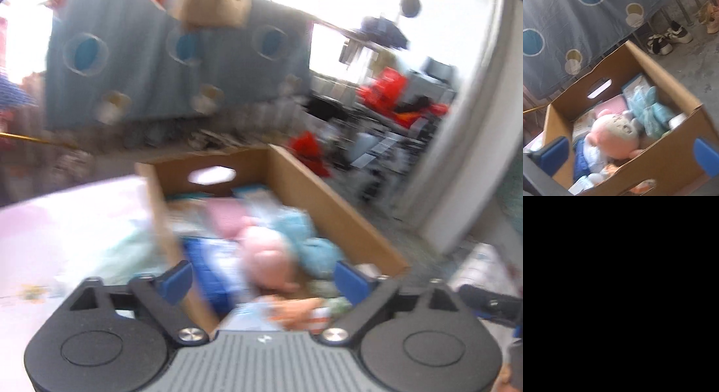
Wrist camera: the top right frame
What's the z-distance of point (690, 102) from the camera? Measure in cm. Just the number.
29.3

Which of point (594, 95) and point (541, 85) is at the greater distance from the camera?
point (541, 85)

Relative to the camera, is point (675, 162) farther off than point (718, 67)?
nope

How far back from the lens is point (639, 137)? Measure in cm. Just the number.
45.7

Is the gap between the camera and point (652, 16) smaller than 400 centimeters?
yep

